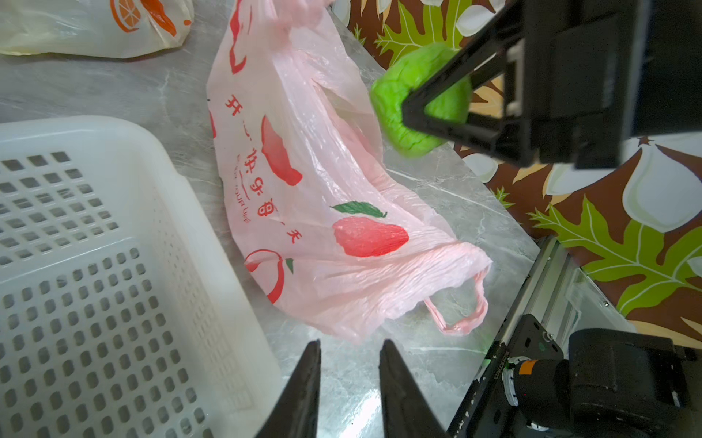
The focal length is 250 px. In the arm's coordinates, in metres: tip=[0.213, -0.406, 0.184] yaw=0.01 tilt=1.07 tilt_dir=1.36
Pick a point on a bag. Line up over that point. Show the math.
Bag: pixel (349, 250)
Where the gripper would land: (280, 370)
Error right in the picture: about 0.021 m
Error up in the picture: about 0.066 m
Picture right, in the arm's axes = (cos(yaw), sin(yaw)) = (cos(0.01), sin(0.01)) = (1.000, 0.010)
Picture up, in the arm's axes = (-sin(yaw), cos(yaw)) = (-0.010, 1.000)
Move = error right * picture right + error up * picture up = 0.021 * (1.000, 0.010) + 0.066 * (-0.010, 1.000) = (0.020, 0.066) m
New position = tip + move = (0.213, -0.406) + (0.020, 0.066) = (0.233, -0.340) m
Distance to move = sqrt(0.020^2 + 0.066^2) = 0.069 m
Lined up before moving (within 0.02 m)? 0.069 >= 0.02, so no
